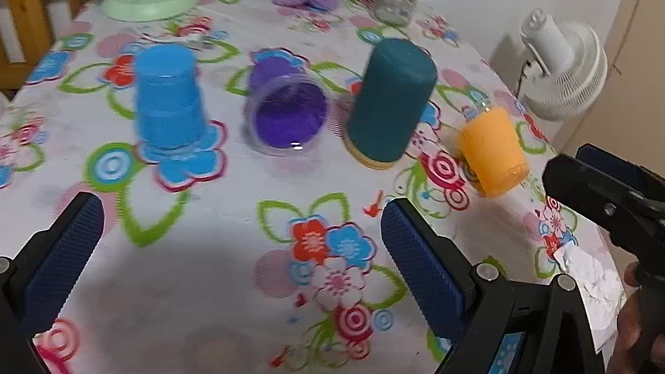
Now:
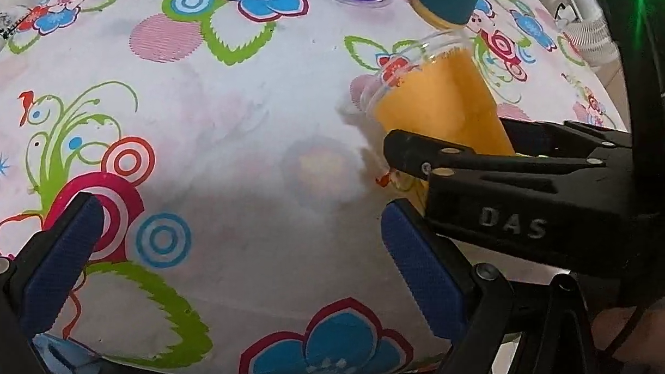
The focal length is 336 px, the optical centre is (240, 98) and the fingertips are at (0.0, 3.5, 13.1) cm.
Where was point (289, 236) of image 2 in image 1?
out of view
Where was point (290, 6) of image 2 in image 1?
[207, 167]
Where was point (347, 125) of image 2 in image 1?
[247, 311]
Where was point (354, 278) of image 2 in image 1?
out of view
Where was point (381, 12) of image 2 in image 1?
[305, 160]
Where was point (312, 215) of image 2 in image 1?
out of view
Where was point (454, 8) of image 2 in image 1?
[385, 148]
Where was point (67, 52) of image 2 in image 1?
[4, 220]
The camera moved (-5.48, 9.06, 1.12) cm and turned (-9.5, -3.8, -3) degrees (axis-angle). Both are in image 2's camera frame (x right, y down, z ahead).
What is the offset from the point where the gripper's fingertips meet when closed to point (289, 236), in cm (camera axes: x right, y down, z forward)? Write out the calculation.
Same point in image 1: out of view, so can't triangulate
Depth ≈ 15.2 cm
Right of the camera ≈ 2.4 cm
Down from the camera ≈ 6.7 cm
From the fingertips = (right, down, depth) − fingertips = (2.4, 6.7, 15.2) − (0.0, 3.5, 13.1) = (2.4, 3.2, 2.1) cm
Between the fingers? no
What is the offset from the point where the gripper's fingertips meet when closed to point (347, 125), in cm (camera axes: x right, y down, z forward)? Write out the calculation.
Same point in image 1: (247, 311)
Lens distortion: too large to triangulate
Depth ≈ 19.9 cm
Right of the camera ≈ 6.6 cm
Down from the camera ≈ 1.6 cm
From the fingertips = (right, down, depth) − fingertips = (6.6, 1.6, 19.9) − (0.0, 3.5, 13.1) = (6.6, -1.9, 6.8) cm
Between the fingers? no
